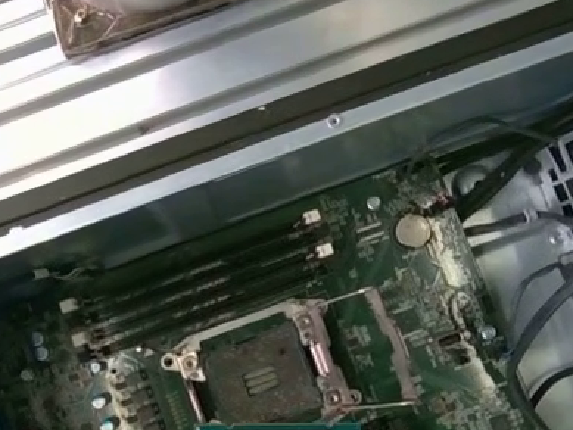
> Give me the depth of the cpu cover at (327, 346). Report lengths in centimetres. Return JSON.
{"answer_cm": 32.8}
> Give me the depth of the spot at pixel (84, 69). Report lengths in centimetres. Return JSON.
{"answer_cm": 38.5}
> Give me the depth of the spot at pixel (150, 3). Report lengths in centimetres. Return JSON.
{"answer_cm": 37.7}
> Give me the depth of the spot at pixel (572, 153). Report lengths in centimetres. Return JSON.
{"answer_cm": 33.9}
> Give me the depth of the spot at pixel (162, 383). Report lengths in centimetres. Return JSON.
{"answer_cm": 32.8}
